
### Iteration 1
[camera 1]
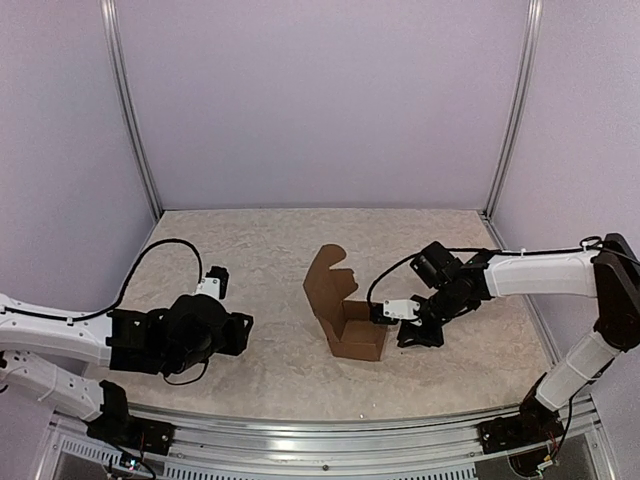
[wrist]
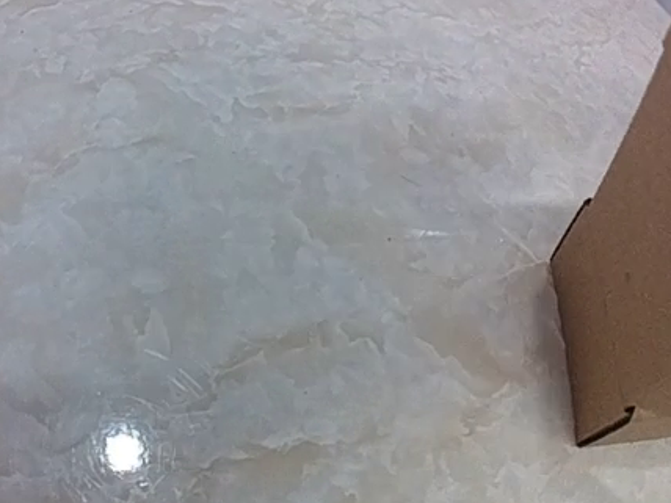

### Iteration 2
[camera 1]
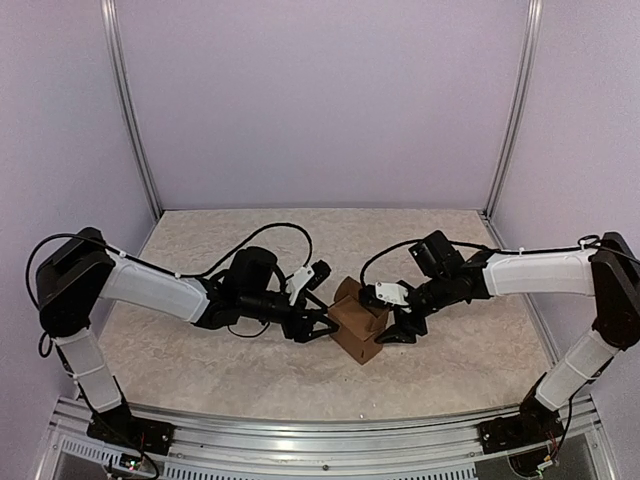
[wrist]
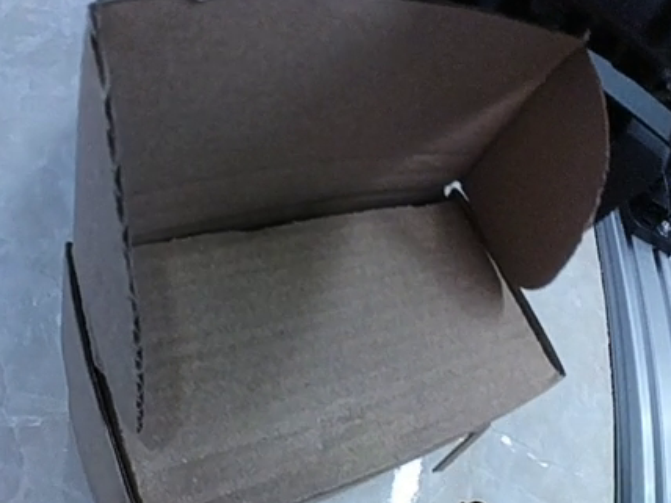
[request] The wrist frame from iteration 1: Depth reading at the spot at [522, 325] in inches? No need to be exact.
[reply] 11 in
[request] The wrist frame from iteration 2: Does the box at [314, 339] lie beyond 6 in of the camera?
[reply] nope
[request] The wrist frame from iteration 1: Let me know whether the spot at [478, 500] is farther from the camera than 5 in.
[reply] yep
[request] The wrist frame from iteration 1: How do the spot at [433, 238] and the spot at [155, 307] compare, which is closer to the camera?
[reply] the spot at [155, 307]
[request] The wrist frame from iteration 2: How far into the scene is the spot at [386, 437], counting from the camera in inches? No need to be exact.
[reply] 4 in
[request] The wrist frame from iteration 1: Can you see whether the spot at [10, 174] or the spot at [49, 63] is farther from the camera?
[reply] the spot at [49, 63]
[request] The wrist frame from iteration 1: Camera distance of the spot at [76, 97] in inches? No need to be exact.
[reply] 11 in
